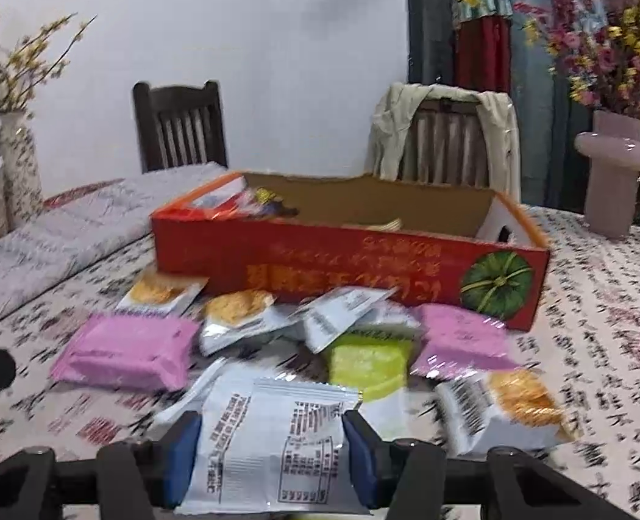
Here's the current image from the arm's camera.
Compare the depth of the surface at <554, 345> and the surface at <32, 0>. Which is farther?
the surface at <32, 0>

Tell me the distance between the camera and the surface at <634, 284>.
approx. 44.6 centimeters

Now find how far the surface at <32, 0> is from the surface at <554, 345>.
approx. 97.9 centimeters

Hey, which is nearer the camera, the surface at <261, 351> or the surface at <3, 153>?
the surface at <261, 351>

